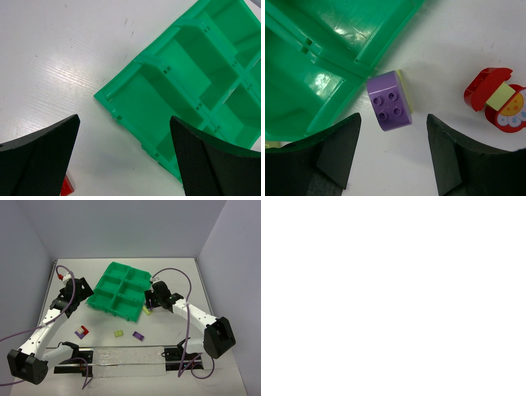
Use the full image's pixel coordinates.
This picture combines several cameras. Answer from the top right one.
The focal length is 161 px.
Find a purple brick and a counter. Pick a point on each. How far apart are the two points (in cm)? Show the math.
Purple brick: pixel (389, 107), depth ≈ 16.6 cm
Counter: pixel (461, 41), depth ≈ 21.8 cm
Offset across the image ≈ 12.9 cm
Depth offset = 21.8 - 16.6 = 5.2 cm
Straight-line distance = sqrt(offset across the image^2 + depth offset^2) = sqrt(12.9^2 + 5.2^2) = 13.9 cm
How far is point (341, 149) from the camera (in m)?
0.104
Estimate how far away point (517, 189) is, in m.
0.040
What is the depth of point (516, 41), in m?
0.211
